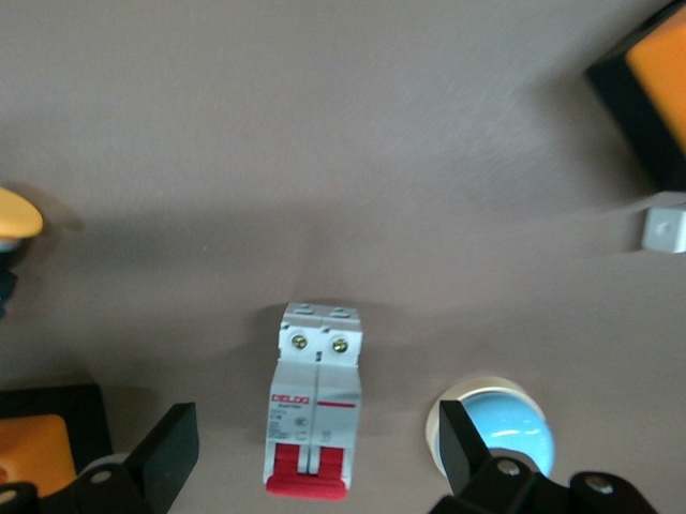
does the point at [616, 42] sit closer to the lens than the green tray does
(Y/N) Not in view.
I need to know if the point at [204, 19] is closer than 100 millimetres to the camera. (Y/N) N.
